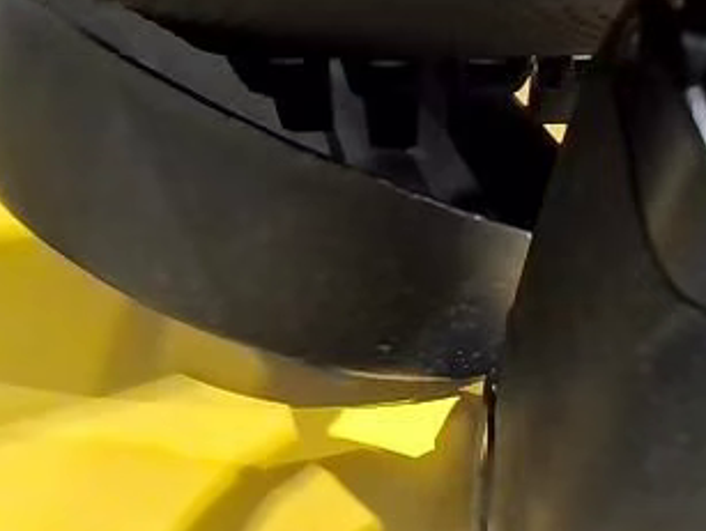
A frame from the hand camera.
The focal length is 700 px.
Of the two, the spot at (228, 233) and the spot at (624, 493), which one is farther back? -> The more distant is the spot at (228, 233).
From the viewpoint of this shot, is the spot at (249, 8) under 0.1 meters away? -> Yes
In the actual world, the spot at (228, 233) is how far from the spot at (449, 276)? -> ~0.032 meters
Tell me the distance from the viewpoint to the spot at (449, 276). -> 0.100 meters from the camera.
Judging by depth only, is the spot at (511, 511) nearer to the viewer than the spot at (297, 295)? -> Yes
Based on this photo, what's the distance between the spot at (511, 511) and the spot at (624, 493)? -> It's about 0.017 meters.
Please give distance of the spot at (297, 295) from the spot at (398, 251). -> I'd say 0.016 meters.
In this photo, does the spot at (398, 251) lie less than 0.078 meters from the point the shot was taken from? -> No
